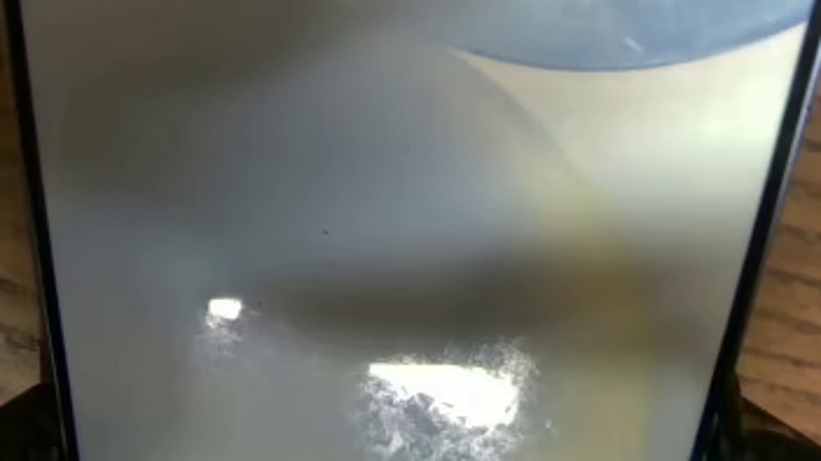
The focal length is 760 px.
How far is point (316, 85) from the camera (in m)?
0.07
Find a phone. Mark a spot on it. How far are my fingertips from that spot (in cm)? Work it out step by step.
Where the fingertips would meet: at (387, 427), depth ≈ 9.5 cm
Phone: at (417, 24), depth ≈ 6.8 cm
Forward = object depth − fingertip depth = 6.8 − 9.5 = -2.7 cm
Right of the fingertips ≈ 0.3 cm
Down from the fingertips ≈ -4.6 cm
Total distance = √(forward² + right² + down²) = √((-2.7)² + 0.3² + (-4.6)²) = 5.3 cm
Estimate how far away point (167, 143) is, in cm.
7.3
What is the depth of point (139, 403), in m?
0.08
